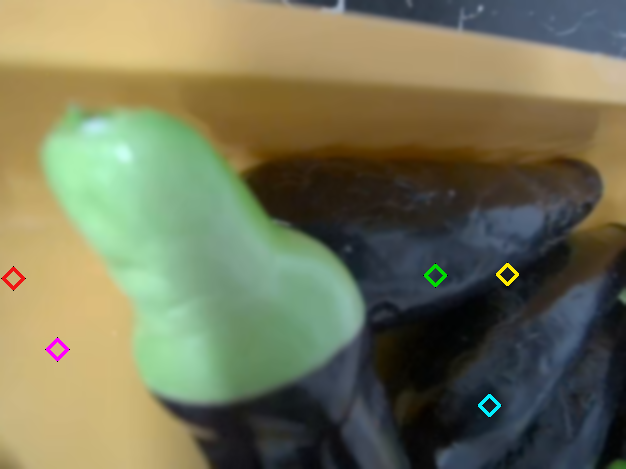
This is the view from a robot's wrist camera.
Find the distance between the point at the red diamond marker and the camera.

9.3 centimeters

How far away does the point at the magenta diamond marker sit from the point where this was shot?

9.7 centimeters

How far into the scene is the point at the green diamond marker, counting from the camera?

9.0 centimeters

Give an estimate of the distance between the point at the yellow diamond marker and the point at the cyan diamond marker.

3.0 centimeters

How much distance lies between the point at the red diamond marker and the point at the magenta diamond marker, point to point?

1.7 centimeters

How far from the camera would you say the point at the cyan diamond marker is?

9.5 centimeters

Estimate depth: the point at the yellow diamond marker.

10.5 centimeters

